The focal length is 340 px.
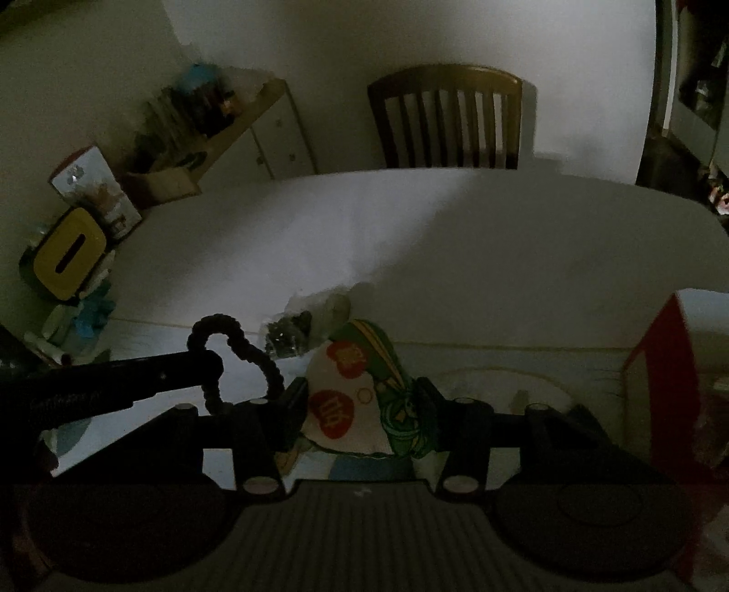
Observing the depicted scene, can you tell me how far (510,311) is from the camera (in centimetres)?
30.4

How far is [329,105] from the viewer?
1.01 meters

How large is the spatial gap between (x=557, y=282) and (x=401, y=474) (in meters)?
0.24

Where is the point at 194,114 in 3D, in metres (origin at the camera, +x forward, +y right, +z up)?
(0.828, -0.515, 0.575)

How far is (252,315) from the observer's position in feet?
1.23

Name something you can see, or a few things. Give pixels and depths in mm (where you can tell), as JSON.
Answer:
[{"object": "red box", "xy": [660, 364]}, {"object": "yellow tissue box", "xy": [68, 254]}, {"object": "colourful pouch", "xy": [335, 410], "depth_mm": 130}, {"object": "white table", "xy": [455, 237], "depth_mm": 379}, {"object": "wooden chair", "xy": [449, 119], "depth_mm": 912}]

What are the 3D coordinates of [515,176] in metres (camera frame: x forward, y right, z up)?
(0.427, 0.218, 0.181)

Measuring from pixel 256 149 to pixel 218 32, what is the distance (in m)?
0.53

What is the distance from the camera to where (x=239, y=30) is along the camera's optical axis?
797 millimetres

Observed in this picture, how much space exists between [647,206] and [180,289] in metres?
0.68

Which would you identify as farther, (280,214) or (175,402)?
(280,214)

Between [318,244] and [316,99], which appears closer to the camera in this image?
[318,244]

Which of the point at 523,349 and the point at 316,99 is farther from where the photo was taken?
the point at 316,99

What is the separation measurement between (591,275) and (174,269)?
0.57m

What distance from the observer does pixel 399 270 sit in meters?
0.37

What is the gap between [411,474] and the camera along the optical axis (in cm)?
23.5

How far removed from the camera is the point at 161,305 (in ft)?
1.41

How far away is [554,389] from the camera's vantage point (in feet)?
0.81
